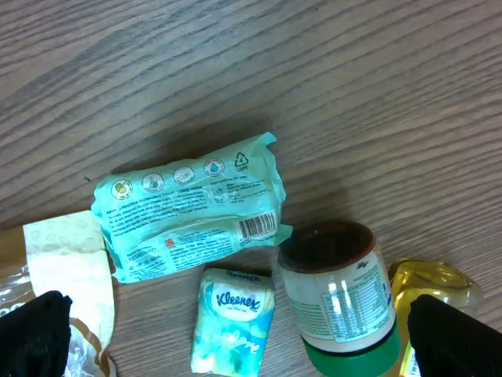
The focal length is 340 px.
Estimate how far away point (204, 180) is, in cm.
21.2
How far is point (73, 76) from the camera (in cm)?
21.3
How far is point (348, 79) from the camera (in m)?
0.23
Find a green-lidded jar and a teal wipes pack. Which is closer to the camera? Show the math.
Green-lidded jar: at (331, 260), depth ≈ 20.1 cm
Teal wipes pack: at (235, 298), depth ≈ 23.1 cm
Compare the depths: 20.1 < 23.1
Closer: green-lidded jar
